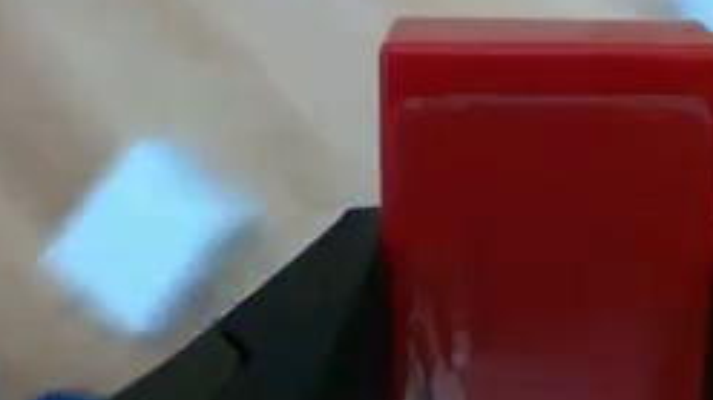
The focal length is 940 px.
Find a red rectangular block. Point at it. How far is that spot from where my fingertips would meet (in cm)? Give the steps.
Where the fingertips would meet: pixel (543, 254), depth ≈ 10.9 cm
Red rectangular block: pixel (556, 119), depth ≈ 8.7 cm
Ahead = object depth - fingertip depth = 8.7 - 10.9 = -2.2 cm
Right of the fingertips ≈ -0.1 cm
Down from the fingertips ≈ -1.6 cm
Straight-line distance = √(ahead² + right² + down²) = √((-2.2)² + (-0.1)² + (-1.6)²) = 2.7 cm
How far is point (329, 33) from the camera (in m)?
0.289
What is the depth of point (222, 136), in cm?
29.1
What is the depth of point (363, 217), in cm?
10.5
